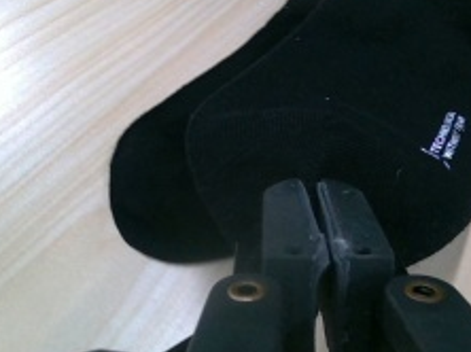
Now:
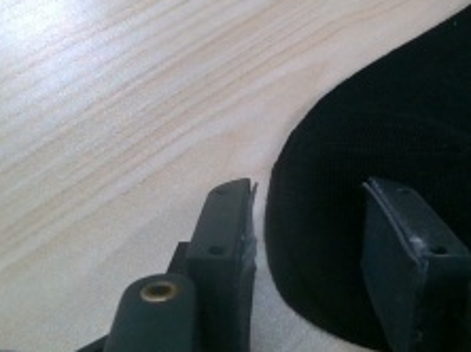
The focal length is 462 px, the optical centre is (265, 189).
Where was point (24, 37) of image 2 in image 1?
out of view
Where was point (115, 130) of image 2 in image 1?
[9, 222]
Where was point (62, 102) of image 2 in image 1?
out of view
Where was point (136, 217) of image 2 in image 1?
[32, 287]
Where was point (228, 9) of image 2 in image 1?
[92, 106]
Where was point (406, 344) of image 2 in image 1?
on the gripper
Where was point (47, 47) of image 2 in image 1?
out of view
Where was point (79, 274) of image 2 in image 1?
out of view
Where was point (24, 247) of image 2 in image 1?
out of view
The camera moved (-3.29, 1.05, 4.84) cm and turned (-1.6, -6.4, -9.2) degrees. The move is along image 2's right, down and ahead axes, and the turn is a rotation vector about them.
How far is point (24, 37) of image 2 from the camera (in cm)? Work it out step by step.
Same point in image 1: out of view, so can't triangulate
Depth ≈ 14.7 cm
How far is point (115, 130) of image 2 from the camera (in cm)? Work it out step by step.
Same point in image 1: (9, 222)
Lens distortion: small
Corrected for the turn = (9, 222) rotated by (1.6, 6.4, 9.2) degrees = (72, 173)
Disparity in x = 72 - 115 = -43 px
Pixels from centre = 72 - 265 = -193 px
Depth = (focal length × move right - pixels from centre × move ahead) / disparity = (462 × (-3.29) - (-193) × 4.84) / (-43) = (-1519.98 - (-934.12)) / (-43) = -585.86 / (-43) = 13.6 cm
